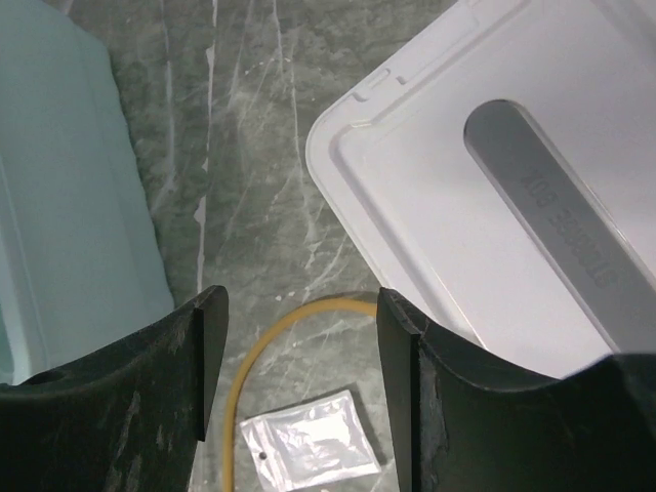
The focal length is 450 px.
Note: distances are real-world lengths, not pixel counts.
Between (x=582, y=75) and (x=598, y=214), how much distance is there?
0.076 m

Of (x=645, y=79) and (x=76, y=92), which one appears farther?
(x=76, y=92)

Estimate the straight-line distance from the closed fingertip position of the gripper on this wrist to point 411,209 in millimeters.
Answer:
145

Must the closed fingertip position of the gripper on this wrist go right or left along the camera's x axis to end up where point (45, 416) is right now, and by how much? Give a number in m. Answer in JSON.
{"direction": "left", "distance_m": 0.023}

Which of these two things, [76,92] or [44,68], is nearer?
[44,68]

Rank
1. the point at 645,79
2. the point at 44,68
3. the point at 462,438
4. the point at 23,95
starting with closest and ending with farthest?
the point at 462,438
the point at 645,79
the point at 23,95
the point at 44,68

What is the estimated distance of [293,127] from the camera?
0.315 meters

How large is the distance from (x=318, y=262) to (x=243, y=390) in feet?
0.385

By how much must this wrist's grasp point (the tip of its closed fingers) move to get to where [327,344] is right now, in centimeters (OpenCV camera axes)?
(0.8, 5.2, 16.5)

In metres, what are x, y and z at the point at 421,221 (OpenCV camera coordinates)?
(0.057, -0.015, 0.273)

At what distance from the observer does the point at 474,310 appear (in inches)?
10.44

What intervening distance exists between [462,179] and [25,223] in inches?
9.64

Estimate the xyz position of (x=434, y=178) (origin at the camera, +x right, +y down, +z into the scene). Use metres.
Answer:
(0.064, -0.040, 0.269)

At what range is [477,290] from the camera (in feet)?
0.866

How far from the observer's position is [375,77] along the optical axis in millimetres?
281

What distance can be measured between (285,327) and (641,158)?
0.784ft

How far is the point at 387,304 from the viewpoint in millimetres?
127

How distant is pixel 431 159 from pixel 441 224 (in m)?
0.040

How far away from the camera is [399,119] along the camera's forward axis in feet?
0.903

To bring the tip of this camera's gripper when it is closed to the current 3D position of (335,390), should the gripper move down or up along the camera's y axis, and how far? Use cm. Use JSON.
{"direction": "down", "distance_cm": 8.4}

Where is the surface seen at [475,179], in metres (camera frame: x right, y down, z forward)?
(0.086, -0.039, 0.261)

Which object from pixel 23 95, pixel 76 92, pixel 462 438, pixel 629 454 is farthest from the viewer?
pixel 76 92

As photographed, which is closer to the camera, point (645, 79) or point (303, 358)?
point (645, 79)

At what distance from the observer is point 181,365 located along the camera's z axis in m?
0.099

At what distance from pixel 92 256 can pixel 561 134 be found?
28.6cm

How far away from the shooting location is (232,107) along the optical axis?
331 mm

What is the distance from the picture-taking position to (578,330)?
0.809 ft
